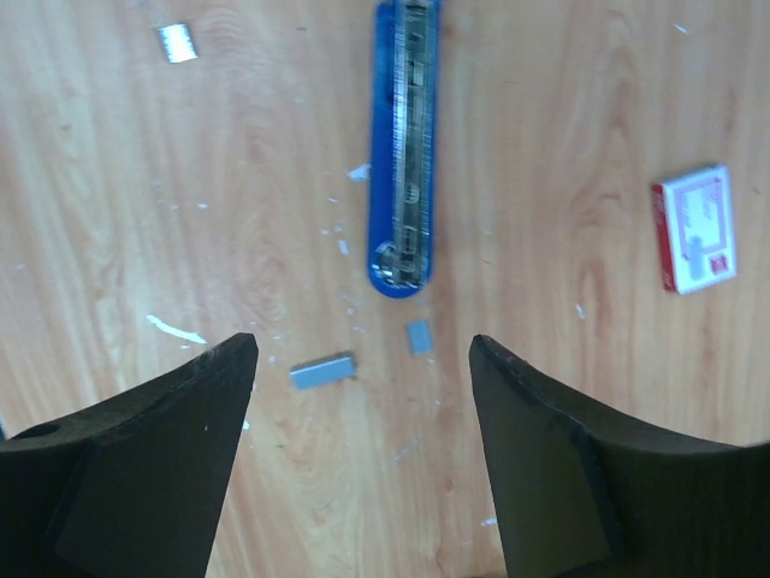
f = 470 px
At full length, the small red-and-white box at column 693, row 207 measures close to 2.8 inches.
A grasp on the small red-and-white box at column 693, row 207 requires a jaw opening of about 1.7 inches.
